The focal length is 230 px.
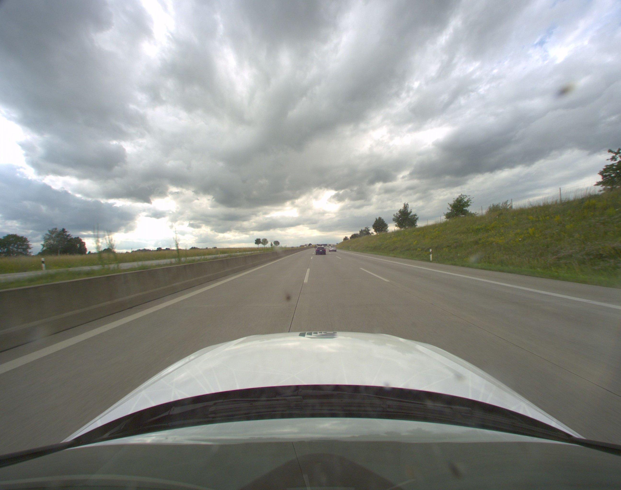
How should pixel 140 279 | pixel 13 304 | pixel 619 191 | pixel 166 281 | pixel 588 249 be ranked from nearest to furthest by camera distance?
pixel 13 304 < pixel 140 279 < pixel 166 281 < pixel 588 249 < pixel 619 191

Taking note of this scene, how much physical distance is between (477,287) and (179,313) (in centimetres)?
902

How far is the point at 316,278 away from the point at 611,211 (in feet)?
64.0

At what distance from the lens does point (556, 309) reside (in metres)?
5.23

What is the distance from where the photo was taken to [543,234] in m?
17.1

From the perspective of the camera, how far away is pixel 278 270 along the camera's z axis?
14382 mm

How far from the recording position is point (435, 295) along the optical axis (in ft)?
22.3

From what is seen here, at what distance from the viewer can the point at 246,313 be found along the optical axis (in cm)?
521

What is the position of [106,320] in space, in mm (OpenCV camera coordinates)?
(-4477, 1637, 4984)

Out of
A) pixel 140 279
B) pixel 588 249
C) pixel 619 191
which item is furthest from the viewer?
pixel 619 191

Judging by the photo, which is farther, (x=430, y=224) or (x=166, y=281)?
(x=430, y=224)

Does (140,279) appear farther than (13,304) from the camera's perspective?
Yes

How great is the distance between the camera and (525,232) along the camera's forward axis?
18666 millimetres

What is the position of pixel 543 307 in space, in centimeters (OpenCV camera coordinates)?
(521, 145, 530)

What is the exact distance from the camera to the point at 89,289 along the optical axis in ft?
16.6

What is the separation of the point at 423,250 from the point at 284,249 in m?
21.6

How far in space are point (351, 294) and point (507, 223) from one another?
24.9 meters

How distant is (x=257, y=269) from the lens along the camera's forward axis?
15653 mm

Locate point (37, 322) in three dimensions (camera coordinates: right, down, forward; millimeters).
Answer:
(-4832, 1358, 4042)

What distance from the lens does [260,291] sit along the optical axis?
787cm

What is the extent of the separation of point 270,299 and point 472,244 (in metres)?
23.1

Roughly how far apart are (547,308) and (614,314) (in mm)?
1039

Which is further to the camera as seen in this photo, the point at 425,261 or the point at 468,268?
the point at 425,261
